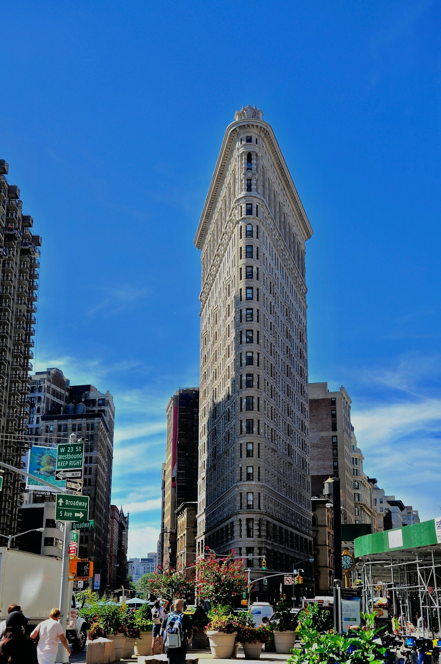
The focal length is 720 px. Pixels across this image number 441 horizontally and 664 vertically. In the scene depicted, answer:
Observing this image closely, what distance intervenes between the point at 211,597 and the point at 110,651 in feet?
70.1

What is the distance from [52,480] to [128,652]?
54.0 meters

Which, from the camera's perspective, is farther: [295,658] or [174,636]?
[174,636]

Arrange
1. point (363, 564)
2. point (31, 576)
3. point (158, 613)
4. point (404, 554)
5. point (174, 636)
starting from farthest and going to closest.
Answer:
point (363, 564) → point (404, 554) → point (158, 613) → point (31, 576) → point (174, 636)

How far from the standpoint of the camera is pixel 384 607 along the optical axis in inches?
1419

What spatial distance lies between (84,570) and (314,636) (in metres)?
26.1

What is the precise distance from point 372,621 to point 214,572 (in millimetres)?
33998

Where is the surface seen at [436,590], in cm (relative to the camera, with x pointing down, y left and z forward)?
(1245, -1043, 3456)

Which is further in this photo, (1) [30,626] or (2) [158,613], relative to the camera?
(2) [158,613]

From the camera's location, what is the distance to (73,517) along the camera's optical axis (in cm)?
2455

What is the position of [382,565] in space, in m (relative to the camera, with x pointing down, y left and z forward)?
(16.50, -11.40, 50.56)

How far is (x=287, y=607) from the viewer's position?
105 ft

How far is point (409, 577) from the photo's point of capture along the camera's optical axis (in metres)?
55.4

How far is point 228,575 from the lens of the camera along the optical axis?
1697 inches

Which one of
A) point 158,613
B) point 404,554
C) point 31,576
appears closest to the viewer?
point 31,576

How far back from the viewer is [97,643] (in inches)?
923

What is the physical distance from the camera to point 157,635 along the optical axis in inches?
1097

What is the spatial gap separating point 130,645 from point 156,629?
1834 millimetres

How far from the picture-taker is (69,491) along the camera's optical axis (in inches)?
1092

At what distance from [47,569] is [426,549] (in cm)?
1987

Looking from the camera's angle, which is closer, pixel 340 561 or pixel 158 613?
pixel 340 561

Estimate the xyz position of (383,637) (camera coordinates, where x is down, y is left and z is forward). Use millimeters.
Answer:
(8474, -4534, 19891)

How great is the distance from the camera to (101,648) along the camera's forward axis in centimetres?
2344
